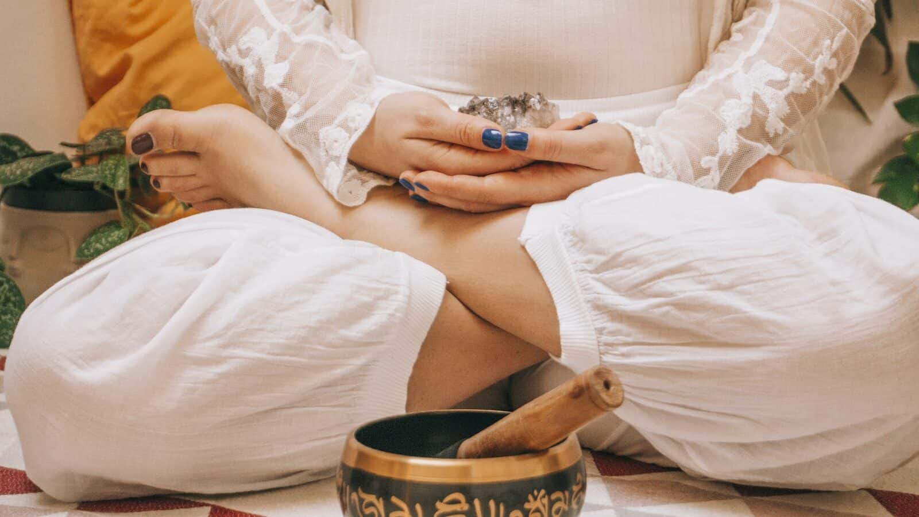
What's the wooden mallet at (545, 417)'s width (m)? Answer: approximately 0.024 m
What's the overall length of the dark green bowl exterior at (462, 496) (m)? Answer: approximately 0.124 m
What size is the gold rim of bowl at (458, 466) along its longest edge (m)? Answer: approximately 0.119 m
what depth is the gold rim of bowl at (458, 466) at
Report lengths in m. Answer: approximately 0.653 m
